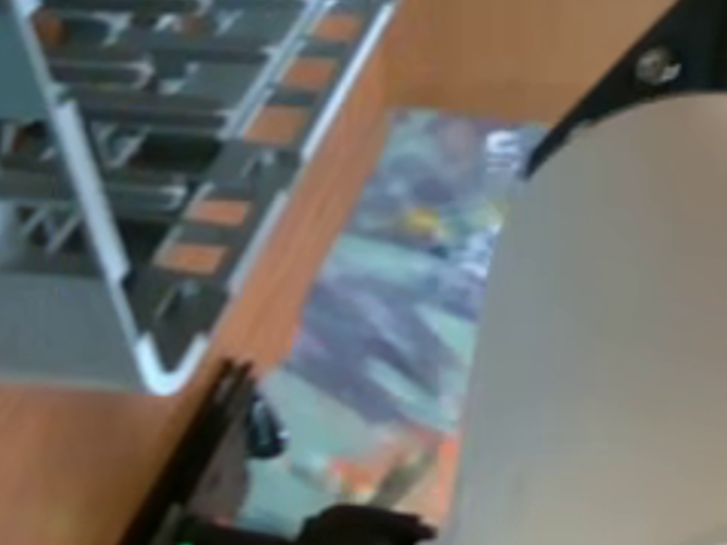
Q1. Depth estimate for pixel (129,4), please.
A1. About 39.9 cm

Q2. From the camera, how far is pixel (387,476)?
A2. About 133.6 cm

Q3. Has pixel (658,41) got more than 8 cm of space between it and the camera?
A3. Yes

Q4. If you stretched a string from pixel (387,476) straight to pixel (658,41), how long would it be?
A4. About 118.9 cm

